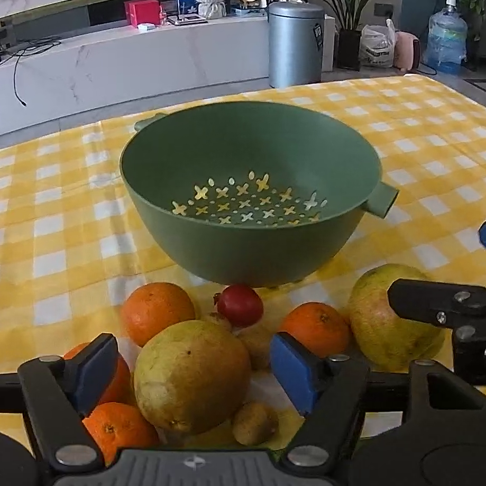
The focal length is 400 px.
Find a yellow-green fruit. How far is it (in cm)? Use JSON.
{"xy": [193, 369], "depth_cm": 18.1}
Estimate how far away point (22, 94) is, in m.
1.455
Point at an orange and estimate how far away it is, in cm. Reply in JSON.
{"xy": [152, 308], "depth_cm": 23.8}
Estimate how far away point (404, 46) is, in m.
1.810
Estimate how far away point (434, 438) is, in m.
0.058
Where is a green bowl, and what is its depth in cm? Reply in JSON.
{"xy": [251, 193], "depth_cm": 38.1}
